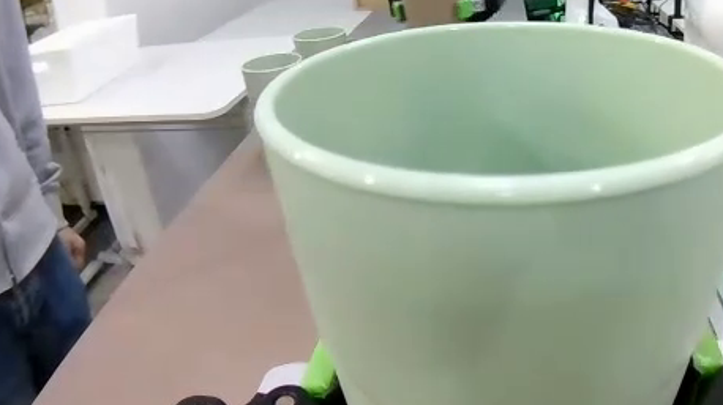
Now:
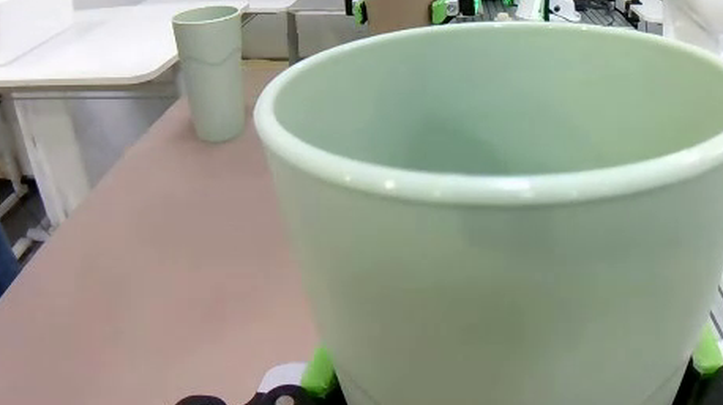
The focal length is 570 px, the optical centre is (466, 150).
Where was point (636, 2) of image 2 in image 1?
[678, 16]
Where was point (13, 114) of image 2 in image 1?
[82, 146]
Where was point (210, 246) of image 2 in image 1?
[281, 263]
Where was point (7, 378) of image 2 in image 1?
[107, 376]
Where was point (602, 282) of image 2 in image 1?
on the gripper
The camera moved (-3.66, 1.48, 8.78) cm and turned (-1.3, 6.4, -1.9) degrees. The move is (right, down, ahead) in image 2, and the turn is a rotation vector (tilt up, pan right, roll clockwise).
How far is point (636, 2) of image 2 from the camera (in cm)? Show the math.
In image 1: (678, 16)
Lens distortion: too large to triangulate
Depth by eye: about 203.9 cm
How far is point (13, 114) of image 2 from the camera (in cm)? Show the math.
In image 1: (82, 146)
Lens distortion: too large to triangulate
Depth by eye: about 198.8 cm
